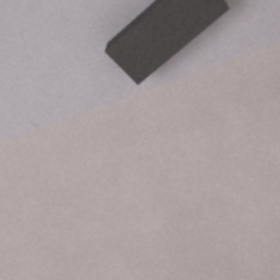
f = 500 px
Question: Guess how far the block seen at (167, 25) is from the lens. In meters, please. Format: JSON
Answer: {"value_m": 0.241}

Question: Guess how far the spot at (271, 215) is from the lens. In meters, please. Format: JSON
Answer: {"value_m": 0.315}

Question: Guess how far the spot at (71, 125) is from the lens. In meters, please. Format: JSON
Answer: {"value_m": 0.287}

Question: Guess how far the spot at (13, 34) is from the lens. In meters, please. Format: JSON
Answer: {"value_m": 0.261}

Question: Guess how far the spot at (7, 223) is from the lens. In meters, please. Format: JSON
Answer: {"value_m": 0.324}

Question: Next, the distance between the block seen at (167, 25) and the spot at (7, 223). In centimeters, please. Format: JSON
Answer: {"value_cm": 16.8}

